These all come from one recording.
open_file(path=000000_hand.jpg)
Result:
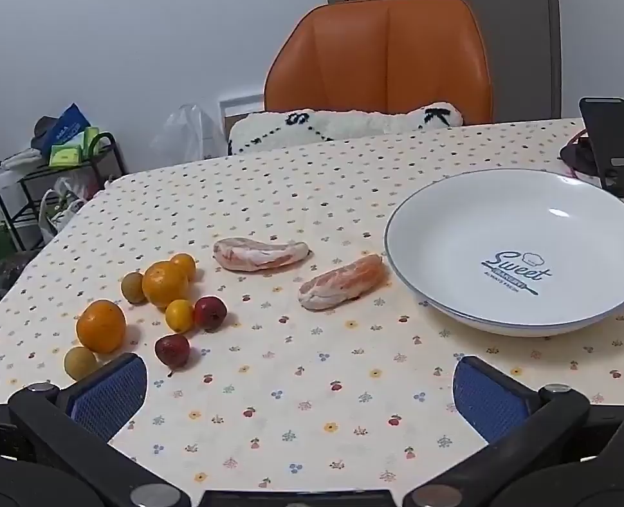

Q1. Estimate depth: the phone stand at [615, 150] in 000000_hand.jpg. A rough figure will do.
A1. ~42 cm.

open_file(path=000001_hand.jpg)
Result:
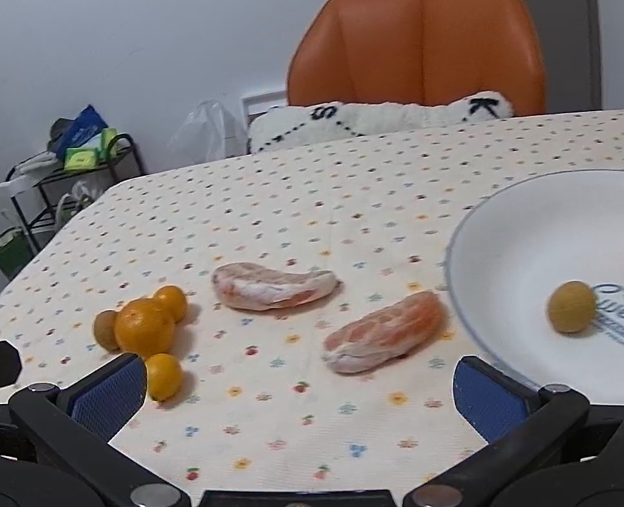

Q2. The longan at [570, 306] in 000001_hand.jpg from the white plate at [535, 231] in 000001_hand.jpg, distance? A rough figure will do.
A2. ~8 cm.

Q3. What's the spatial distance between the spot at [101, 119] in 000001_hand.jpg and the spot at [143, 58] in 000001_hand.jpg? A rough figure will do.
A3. ~34 cm.

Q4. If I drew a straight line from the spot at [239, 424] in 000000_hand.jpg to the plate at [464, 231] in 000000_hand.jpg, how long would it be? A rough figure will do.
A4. ~24 cm.

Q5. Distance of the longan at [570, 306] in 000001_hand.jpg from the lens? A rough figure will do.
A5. ~22 cm.

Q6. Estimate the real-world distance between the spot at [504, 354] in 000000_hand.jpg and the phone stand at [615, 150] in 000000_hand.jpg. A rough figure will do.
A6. ~29 cm.

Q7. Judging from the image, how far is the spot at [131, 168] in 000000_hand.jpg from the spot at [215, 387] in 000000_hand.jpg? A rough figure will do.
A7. ~195 cm.

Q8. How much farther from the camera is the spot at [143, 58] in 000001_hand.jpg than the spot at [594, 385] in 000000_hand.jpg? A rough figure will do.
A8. 146 cm.

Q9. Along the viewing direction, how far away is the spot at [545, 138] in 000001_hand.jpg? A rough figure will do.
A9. ~44 cm.

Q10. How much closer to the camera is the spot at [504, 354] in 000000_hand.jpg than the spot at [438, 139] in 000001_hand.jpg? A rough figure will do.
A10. 20 cm.

